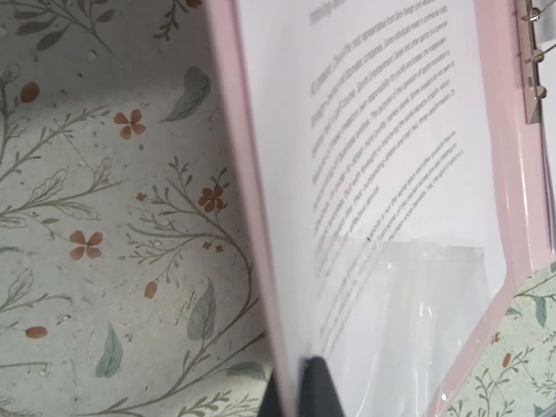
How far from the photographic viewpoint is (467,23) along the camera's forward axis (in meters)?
0.193

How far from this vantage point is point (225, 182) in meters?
0.193

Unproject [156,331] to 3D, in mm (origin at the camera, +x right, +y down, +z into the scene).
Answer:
(-60, 56, 205)

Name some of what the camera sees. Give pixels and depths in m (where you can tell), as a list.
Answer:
- folder (516, 183): 0.245 m
- clear pocket (414, 292)

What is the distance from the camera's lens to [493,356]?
29.7 cm

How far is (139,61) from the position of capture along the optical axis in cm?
16.6

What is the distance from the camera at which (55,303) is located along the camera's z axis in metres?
0.185

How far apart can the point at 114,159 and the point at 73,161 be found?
16mm

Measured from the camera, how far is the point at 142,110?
0.172 metres

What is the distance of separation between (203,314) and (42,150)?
10.5 cm

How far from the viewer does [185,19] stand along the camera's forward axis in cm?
16.6

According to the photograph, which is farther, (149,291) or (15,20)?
(149,291)

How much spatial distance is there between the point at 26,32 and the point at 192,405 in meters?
0.185

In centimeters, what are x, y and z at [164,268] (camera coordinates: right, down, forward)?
(-5.5, 2.6, 19.7)

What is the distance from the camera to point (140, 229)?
0.187m

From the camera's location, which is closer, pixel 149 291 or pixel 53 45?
pixel 53 45

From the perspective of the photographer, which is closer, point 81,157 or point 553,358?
point 81,157

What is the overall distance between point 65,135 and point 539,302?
0.332m
